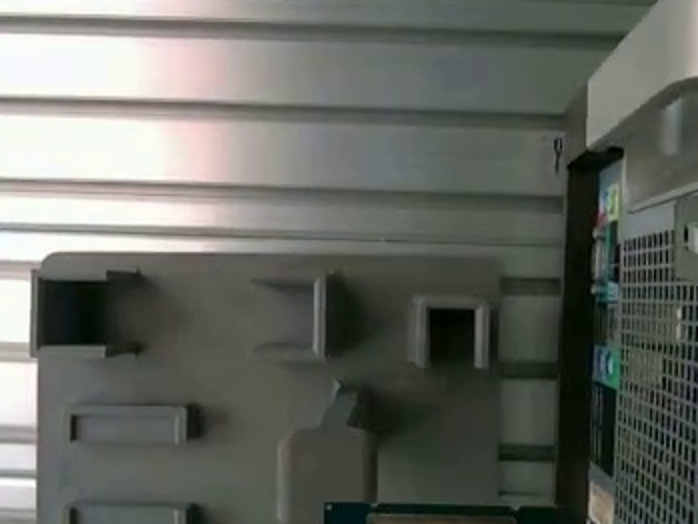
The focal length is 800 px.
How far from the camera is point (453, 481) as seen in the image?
0.368 meters

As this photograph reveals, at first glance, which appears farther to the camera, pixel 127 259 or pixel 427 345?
pixel 127 259

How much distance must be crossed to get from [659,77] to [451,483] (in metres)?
0.214

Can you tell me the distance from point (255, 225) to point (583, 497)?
0.199 metres

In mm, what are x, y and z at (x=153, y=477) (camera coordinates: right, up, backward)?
(-92, -101, -375)

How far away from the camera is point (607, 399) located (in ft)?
1.082

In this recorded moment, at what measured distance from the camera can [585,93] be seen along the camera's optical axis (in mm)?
331

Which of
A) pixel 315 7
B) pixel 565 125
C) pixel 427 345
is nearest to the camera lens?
pixel 427 345

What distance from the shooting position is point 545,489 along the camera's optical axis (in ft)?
1.223

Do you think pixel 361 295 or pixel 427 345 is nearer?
pixel 427 345

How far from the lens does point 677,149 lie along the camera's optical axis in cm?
25.1

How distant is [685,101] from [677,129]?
1.9 cm

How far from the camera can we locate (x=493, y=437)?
1.208 feet

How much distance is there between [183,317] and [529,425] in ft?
0.565

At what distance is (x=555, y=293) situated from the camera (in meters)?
0.377

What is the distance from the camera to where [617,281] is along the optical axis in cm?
32.3

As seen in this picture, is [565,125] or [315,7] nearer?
[565,125]

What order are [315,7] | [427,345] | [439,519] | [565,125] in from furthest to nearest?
[315,7], [565,125], [427,345], [439,519]

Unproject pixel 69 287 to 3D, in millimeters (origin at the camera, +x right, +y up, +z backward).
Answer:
(-126, -11, -366)

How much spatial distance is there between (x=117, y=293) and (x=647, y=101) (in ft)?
0.829

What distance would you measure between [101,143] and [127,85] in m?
0.031

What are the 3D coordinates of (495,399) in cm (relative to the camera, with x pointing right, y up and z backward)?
(6.9, -6.4, -36.9)

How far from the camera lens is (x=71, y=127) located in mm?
393
